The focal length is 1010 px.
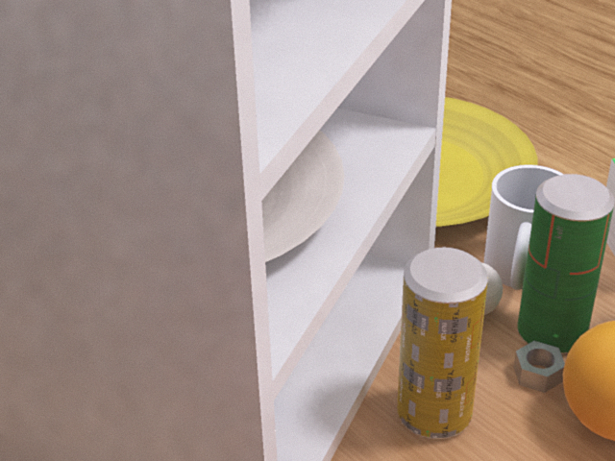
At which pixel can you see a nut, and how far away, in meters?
(541,358), 0.752 meters

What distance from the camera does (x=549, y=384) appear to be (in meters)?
0.731

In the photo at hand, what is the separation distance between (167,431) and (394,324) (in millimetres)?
245

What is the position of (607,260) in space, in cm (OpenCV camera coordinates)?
(25.2, 2.5, 85.1)

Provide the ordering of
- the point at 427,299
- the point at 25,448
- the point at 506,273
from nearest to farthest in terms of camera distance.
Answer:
the point at 427,299, the point at 25,448, the point at 506,273

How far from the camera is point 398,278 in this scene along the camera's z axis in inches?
32.13

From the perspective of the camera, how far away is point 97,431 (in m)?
0.615

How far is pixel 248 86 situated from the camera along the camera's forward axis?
42.5cm

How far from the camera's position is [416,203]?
78.8 centimetres

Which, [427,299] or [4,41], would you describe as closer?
[4,41]

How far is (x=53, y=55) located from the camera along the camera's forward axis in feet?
1.471

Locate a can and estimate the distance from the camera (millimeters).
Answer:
(440, 341), 640 millimeters

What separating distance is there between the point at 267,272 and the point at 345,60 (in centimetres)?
14.4

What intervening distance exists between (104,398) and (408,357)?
0.659 ft

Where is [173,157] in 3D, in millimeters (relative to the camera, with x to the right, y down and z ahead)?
(-60, -33, 454)

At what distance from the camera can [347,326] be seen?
772 millimetres

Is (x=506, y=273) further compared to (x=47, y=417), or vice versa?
(x=506, y=273)

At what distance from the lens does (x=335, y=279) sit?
0.608 m

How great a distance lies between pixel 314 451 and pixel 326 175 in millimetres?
185
